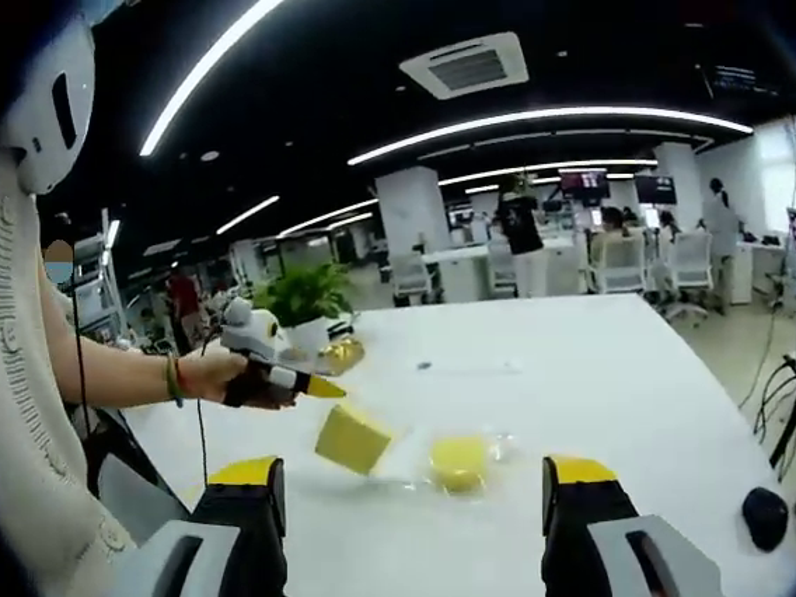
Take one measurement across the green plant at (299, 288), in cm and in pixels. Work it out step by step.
True size ≈ 17.2 cm
Opposite edges: (296, 268), (306, 321)
Size in the image = √((306 - 296)² + (321 - 268)²) = 54 px
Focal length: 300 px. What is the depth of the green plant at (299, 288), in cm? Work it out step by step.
Depth = focal length × true size / size in the image = 300 × 17.2 / 54 = 95.6 cm
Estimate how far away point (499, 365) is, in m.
0.670
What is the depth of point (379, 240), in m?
5.626
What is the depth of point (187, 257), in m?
4.478
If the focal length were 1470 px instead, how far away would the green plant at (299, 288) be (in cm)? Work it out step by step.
Depth = focal length × true size / size in the image = 1470 × 17.2 / 54 = 468.2 cm
